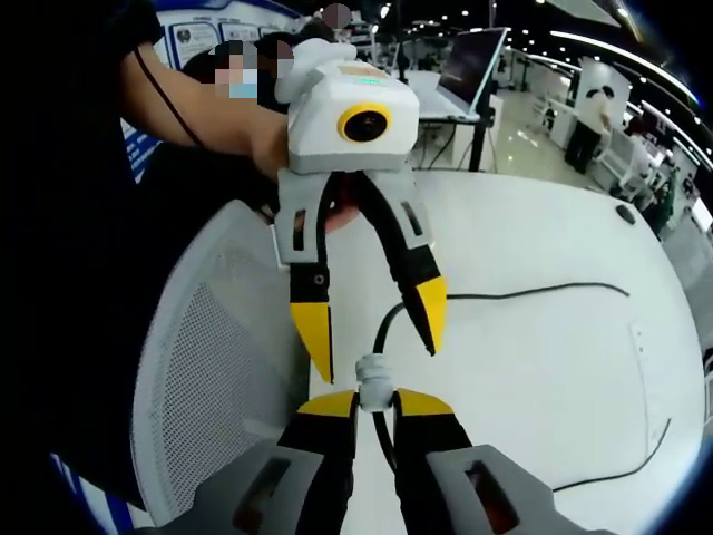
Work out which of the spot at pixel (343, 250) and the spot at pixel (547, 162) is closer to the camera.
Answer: The spot at pixel (343, 250).
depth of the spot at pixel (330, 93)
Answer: 80 millimetres.
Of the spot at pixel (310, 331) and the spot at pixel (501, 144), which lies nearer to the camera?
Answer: The spot at pixel (310, 331).
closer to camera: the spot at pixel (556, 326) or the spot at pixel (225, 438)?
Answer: The spot at pixel (225, 438).
